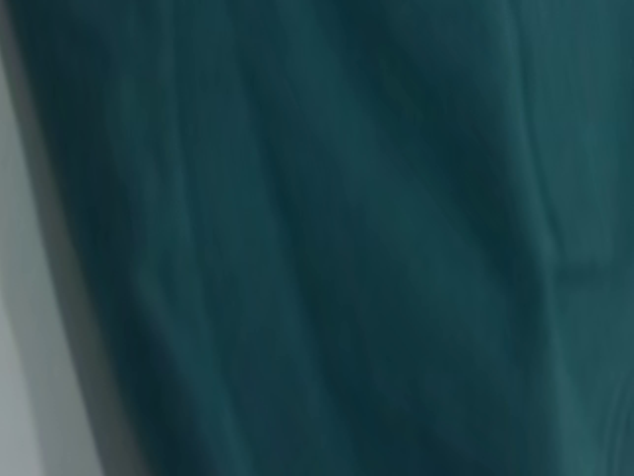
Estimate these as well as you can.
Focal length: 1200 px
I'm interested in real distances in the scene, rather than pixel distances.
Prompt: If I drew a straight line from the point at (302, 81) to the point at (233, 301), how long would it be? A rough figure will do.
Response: 4 cm

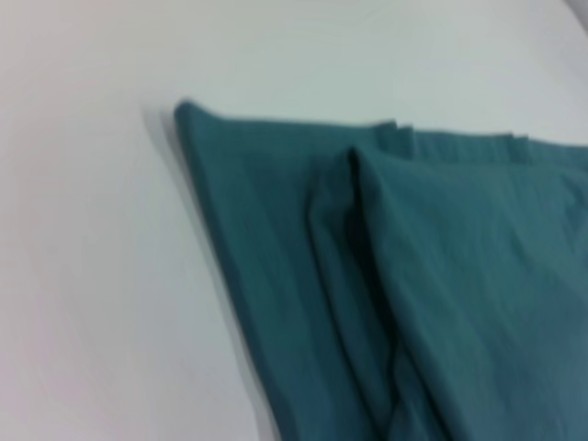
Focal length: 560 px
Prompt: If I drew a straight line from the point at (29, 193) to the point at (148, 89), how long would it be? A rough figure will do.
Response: 9 cm

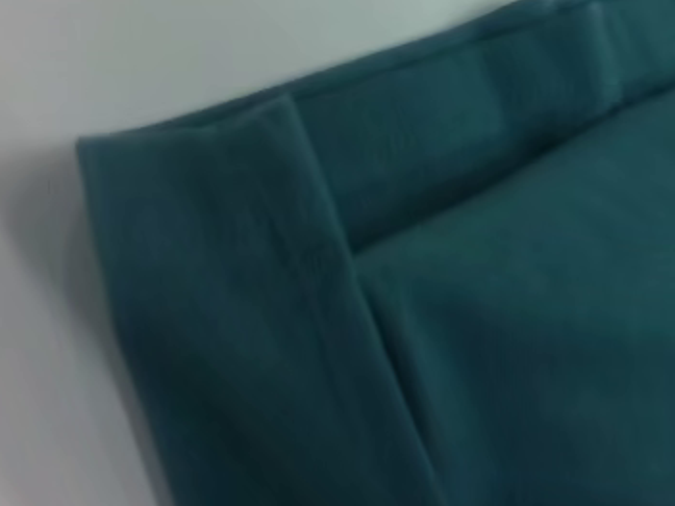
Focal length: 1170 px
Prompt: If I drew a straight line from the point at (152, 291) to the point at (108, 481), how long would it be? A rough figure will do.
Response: 3 cm

